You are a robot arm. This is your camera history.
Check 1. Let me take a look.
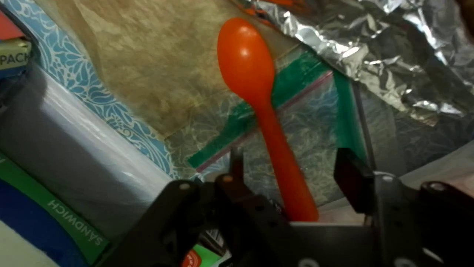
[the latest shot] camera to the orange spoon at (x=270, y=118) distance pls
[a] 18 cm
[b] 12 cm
a

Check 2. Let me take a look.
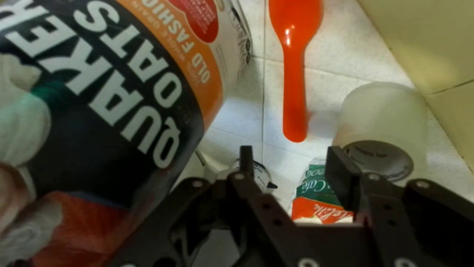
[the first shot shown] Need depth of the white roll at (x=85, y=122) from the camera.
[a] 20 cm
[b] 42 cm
a

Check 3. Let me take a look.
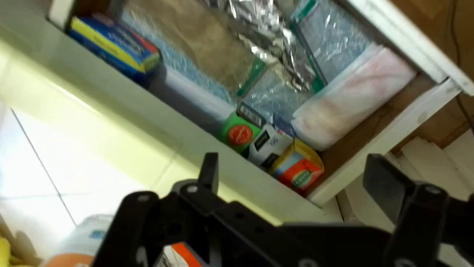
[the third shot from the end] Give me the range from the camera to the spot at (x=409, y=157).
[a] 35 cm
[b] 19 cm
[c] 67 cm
b

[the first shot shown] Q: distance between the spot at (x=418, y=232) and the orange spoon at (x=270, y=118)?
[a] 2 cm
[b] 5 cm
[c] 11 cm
c

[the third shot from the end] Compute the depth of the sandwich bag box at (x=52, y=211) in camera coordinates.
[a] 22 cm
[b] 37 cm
a

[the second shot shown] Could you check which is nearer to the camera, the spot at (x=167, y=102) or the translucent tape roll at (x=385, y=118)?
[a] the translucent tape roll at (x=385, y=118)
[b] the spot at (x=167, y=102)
b

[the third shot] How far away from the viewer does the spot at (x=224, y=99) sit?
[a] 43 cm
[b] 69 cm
a

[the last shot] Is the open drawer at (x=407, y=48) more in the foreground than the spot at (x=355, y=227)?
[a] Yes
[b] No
b

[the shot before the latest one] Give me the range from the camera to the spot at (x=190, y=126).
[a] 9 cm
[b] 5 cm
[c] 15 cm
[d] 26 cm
c

